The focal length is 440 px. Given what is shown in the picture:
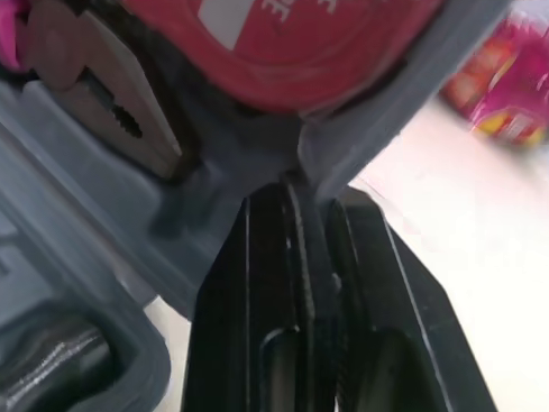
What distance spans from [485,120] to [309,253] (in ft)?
1.451

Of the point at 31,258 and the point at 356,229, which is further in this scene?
the point at 31,258

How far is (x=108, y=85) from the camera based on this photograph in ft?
0.326

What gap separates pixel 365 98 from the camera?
0.067m

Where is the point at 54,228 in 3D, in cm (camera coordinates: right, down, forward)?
(-5.4, 0.6, 10.5)

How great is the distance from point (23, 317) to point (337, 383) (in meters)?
0.069

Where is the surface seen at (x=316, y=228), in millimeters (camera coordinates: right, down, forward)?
(6, 4, 69)

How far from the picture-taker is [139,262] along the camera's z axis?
4.10 inches

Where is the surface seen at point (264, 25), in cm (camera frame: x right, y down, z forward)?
(-0.2, -2.9, 7.0)

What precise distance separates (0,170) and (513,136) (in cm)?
47.3

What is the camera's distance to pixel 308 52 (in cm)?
6.8

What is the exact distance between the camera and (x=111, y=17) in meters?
0.096

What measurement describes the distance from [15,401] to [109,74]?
0.228 feet

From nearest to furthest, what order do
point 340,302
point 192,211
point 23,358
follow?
point 340,302 < point 23,358 < point 192,211

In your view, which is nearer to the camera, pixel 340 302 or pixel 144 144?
pixel 340 302

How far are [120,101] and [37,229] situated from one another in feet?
0.121

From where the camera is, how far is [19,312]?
0.301 ft

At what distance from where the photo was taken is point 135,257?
104 mm

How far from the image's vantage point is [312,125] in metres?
0.075

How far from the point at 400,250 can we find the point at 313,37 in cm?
3.5

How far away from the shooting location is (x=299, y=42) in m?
0.068

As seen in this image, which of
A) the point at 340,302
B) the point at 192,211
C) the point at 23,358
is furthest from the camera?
the point at 192,211

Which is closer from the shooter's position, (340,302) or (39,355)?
(340,302)
